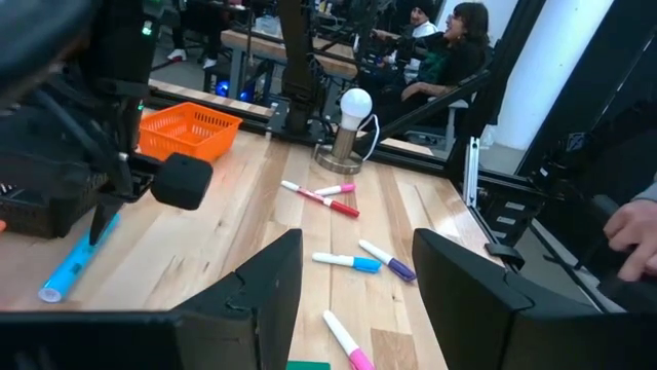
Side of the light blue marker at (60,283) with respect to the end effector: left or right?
left
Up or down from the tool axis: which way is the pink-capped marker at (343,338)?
down
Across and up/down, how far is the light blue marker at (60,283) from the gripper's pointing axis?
24.4cm left, 11.8cm down
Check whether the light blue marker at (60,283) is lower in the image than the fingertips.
yes
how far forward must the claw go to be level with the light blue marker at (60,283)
14.1cm
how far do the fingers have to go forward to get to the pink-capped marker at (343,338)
15.0cm
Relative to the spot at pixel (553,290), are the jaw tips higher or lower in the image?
higher
